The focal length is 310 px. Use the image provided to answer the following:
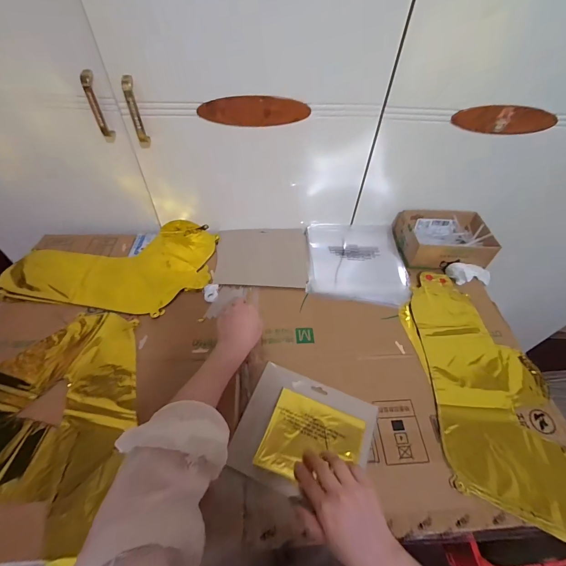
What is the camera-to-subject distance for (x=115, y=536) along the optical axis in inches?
10.63

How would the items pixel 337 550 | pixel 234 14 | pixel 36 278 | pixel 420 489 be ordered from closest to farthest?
1. pixel 337 550
2. pixel 420 489
3. pixel 234 14
4. pixel 36 278

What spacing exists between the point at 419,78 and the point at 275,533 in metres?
0.759

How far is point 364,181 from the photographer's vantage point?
26.59 inches

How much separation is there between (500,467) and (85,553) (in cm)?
53.4

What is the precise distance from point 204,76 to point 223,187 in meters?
0.211

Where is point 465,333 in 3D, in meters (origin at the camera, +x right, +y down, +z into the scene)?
(0.352, 0.098, 0.588)

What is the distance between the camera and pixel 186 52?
57.0 cm

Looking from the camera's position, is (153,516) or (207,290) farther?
(207,290)

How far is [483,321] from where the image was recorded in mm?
621

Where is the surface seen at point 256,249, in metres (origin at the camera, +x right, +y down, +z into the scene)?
(-0.060, -0.078, 0.702)

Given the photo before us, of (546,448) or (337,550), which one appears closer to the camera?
(337,550)

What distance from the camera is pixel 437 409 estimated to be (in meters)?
0.504

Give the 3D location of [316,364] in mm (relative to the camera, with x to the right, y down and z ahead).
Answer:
(58, 144, 541)

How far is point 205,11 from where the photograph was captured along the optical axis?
0.557 metres

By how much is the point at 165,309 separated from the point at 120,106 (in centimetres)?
36.3

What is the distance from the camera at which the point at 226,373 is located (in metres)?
0.450

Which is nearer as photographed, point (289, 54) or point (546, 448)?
point (546, 448)

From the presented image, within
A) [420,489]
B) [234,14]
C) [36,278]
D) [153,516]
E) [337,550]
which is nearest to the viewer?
[153,516]

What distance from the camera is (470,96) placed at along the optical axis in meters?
0.557

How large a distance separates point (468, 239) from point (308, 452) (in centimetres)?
60.0

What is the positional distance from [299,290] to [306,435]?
0.280m

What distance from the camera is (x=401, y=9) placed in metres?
0.507
